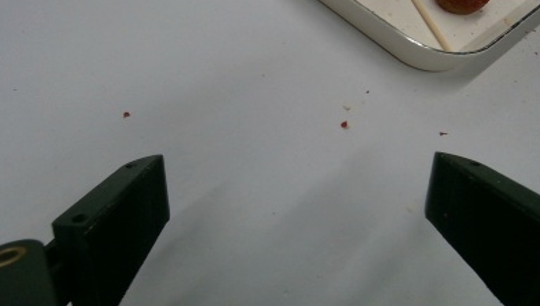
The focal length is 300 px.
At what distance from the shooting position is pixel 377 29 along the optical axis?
158 millimetres

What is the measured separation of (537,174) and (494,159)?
0.019 metres

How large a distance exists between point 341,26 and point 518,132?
0.106 m

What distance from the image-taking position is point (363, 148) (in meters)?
0.135

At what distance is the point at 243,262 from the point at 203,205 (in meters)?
0.027

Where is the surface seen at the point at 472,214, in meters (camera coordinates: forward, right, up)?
(0.075, 0.051, -0.016)

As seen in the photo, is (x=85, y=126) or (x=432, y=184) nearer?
(x=432, y=184)

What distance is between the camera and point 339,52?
16.5 cm

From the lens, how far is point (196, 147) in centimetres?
13.1

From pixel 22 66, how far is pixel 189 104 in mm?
90

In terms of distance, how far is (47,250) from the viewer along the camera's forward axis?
0.057m

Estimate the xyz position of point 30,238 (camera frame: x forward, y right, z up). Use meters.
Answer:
(0.107, -0.088, -0.031)

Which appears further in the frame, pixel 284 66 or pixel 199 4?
pixel 199 4

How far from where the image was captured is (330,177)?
0.418ft

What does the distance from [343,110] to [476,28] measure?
109 mm

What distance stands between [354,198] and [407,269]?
0.105 ft

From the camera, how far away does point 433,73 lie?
0.529 ft

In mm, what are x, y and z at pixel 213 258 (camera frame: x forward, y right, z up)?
(109, -21, -39)

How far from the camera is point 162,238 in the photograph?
111 millimetres

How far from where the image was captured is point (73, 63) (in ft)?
0.494

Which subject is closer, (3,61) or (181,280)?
(181,280)

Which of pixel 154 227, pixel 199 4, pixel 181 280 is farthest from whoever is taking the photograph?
pixel 199 4

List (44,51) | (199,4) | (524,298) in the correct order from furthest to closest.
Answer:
(199,4) > (44,51) > (524,298)
